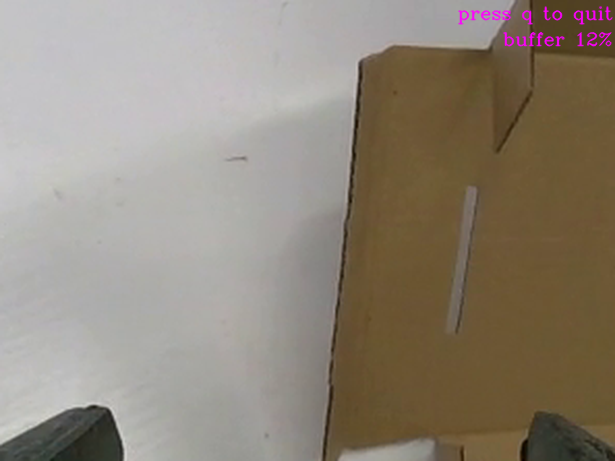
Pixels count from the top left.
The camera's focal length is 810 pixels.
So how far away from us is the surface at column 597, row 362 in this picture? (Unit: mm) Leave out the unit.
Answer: 281
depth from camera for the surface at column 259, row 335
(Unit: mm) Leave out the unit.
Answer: 280
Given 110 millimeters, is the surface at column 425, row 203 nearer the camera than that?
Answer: no
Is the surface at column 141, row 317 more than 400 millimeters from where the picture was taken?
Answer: no
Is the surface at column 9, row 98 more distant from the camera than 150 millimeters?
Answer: yes
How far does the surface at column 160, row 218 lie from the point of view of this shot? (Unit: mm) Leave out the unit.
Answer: 288
